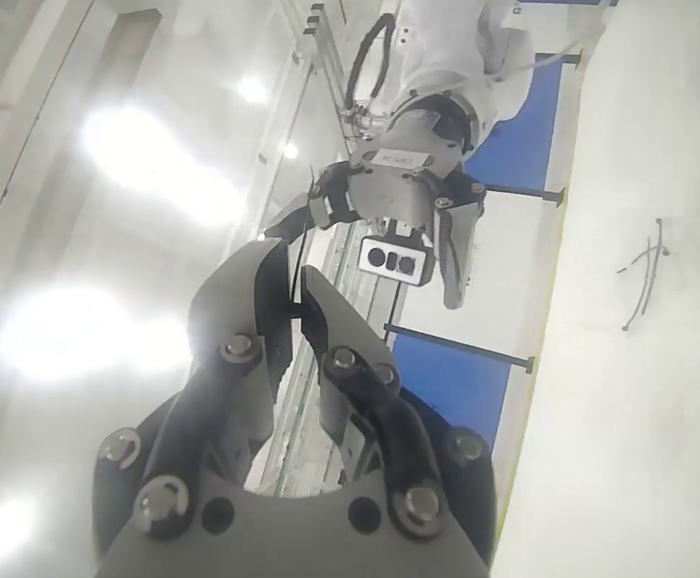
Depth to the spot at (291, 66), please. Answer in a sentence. The camera sees the spot at (291, 66) at a depth of 495.7 centimetres.
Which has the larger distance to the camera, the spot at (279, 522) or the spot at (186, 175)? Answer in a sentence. In terms of distance to the camera, between the spot at (279, 522) and the spot at (186, 175) the larger belongs to the spot at (186, 175).
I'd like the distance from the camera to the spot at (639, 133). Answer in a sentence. The z-distance from the camera to the spot at (639, 133) is 45.1 centimetres.
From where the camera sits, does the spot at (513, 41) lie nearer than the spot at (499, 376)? yep
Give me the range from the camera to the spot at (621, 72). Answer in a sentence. Along the camera's viewing axis, the spot at (621, 72) is 53.0 centimetres out.
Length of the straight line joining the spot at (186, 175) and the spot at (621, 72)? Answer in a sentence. The actual distance between the spot at (186, 175) and the spot at (621, 72) is close to 440.9 centimetres.
